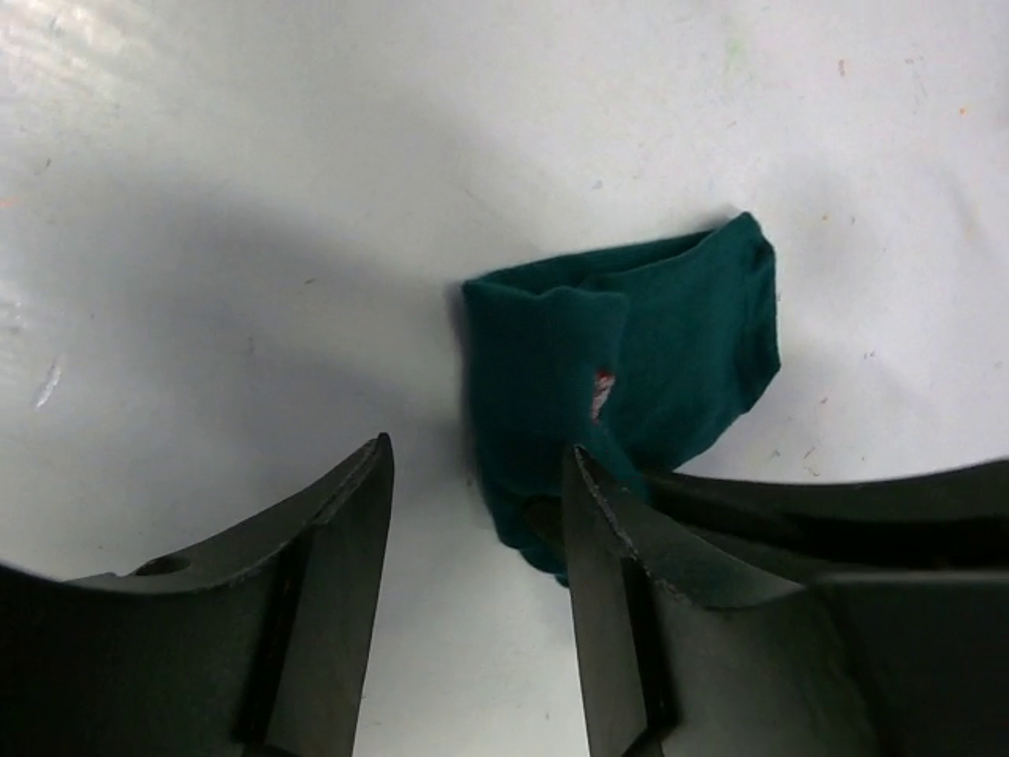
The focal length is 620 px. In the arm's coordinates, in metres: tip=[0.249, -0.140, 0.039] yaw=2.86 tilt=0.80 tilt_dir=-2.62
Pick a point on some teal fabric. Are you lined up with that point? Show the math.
Teal fabric: at (670, 316)
Where the gripper would land, going straight down: (415, 413)
Gap right in the picture ~ 0.093 m
Gap up in the picture ~ 0.018 m
Picture right, in the arm's axes = (cos(yaw), sin(yaw)) = (cos(2.86), sin(2.86)) = (-0.961, 0.278)
Picture up, in the arm's axes = (-sin(yaw), cos(yaw)) = (-0.278, -0.961)
Move = gap right * picture right + gap up * picture up = 0.093 * (-0.961, 0.278) + 0.018 * (-0.278, -0.961) = (-0.094, 0.009) m
Goal = tip + move = (0.249, -0.140) + (-0.094, 0.009) = (0.155, -0.131) m
Distance to move = sqrt((-0.094)**2 + 0.009**2) = 0.094 m
Lined up (within 0.02 m)? 0.094 >= 0.02, so no
